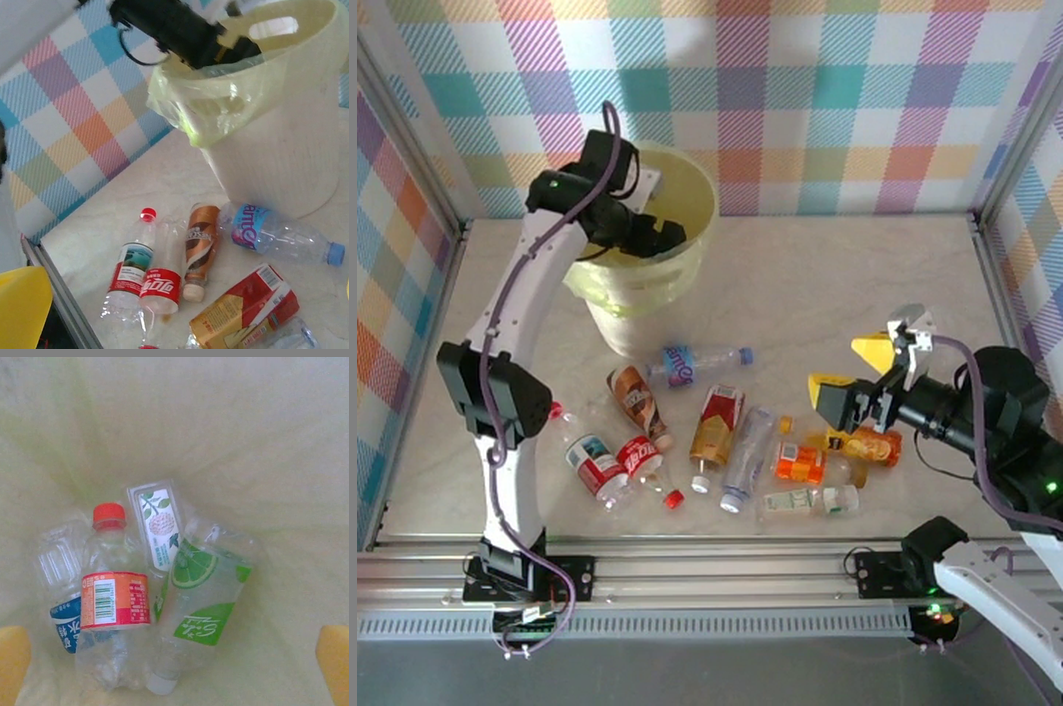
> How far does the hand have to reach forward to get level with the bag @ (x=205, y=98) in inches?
12 inches more.
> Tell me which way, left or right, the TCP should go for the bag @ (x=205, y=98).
Hmm, right.
